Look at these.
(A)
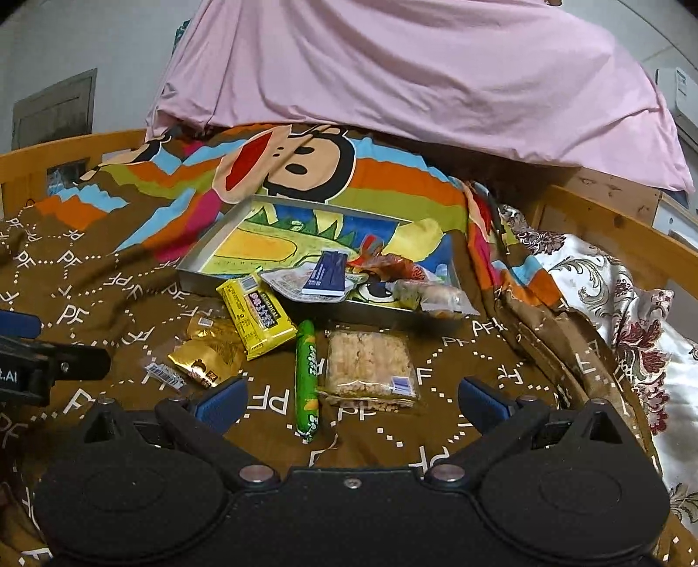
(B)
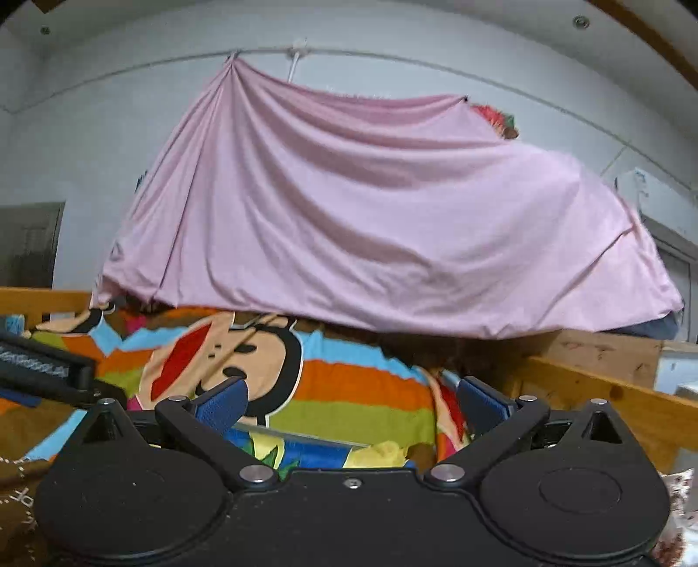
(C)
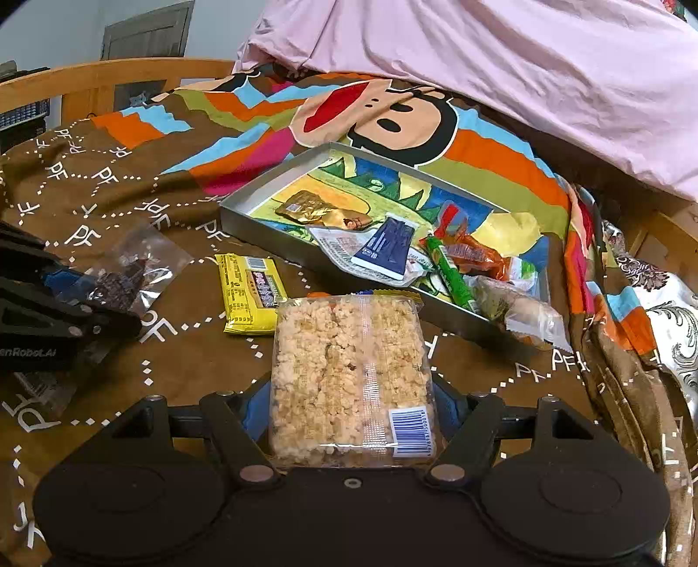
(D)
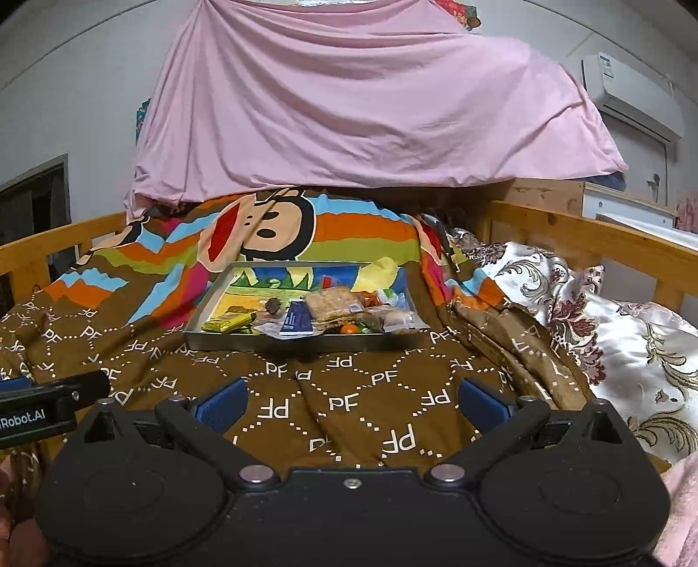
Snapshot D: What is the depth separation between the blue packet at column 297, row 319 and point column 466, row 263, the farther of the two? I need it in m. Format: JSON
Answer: {"value_m": 0.181}
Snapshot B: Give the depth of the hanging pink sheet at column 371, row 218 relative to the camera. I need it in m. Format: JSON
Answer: {"value_m": 0.734}
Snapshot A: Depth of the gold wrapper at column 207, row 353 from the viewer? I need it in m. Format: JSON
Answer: {"value_m": 0.250}
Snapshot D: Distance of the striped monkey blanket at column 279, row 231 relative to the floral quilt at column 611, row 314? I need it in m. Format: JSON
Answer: {"value_m": 0.691}
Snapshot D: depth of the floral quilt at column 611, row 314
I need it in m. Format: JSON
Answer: {"value_m": 0.295}
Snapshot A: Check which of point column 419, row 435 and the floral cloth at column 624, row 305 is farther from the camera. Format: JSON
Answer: {"value": "floral cloth at column 624, row 305"}
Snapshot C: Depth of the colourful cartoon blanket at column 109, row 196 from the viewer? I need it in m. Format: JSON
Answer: {"value_m": 0.265}
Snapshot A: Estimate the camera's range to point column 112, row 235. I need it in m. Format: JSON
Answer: {"value_m": 0.374}
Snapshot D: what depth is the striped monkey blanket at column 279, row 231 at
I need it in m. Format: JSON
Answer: {"value_m": 0.758}
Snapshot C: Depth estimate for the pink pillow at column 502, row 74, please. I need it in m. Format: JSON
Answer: {"value_m": 0.525}
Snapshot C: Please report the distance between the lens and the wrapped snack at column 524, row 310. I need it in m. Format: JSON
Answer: {"value_m": 0.201}
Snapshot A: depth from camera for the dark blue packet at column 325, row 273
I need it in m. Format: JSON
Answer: {"value_m": 0.390}
